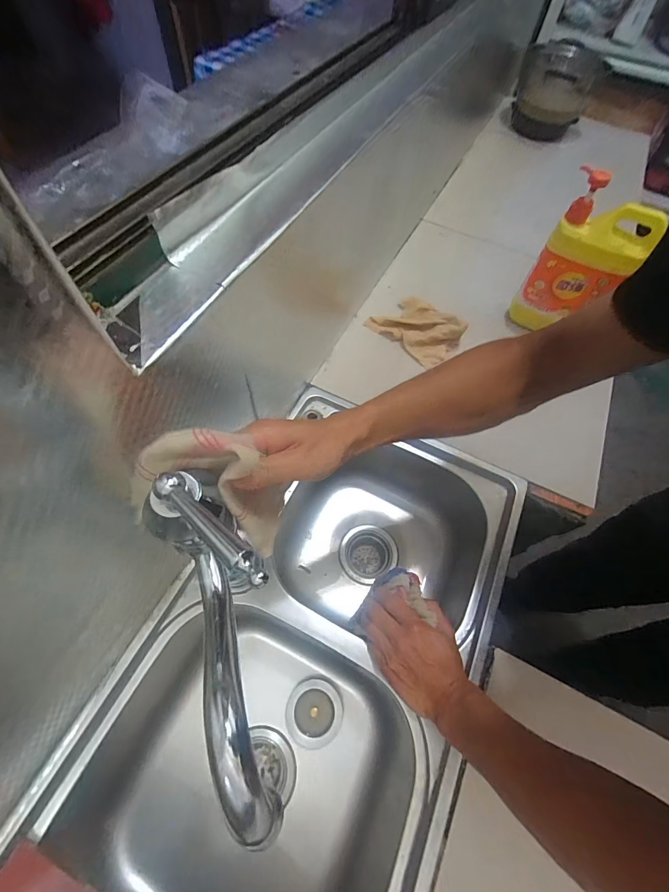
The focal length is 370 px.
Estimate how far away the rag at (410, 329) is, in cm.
72.0
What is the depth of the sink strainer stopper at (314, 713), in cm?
56.7
